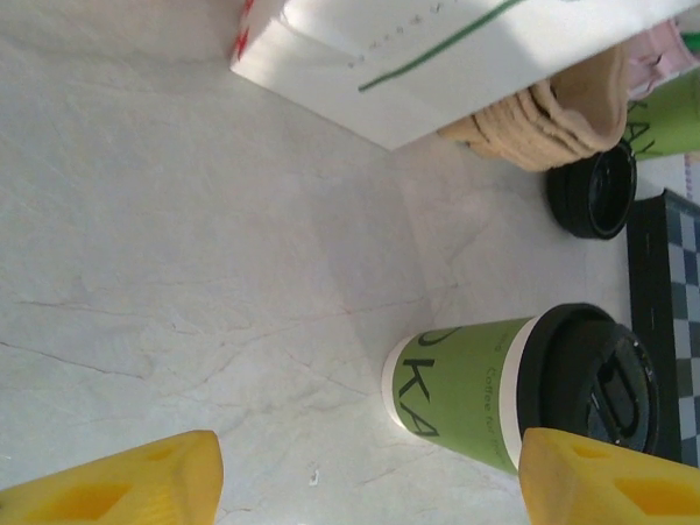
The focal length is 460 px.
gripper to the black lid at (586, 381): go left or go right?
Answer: right
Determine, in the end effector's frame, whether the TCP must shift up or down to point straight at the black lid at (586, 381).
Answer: down
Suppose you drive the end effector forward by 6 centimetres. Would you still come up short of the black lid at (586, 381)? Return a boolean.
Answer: true
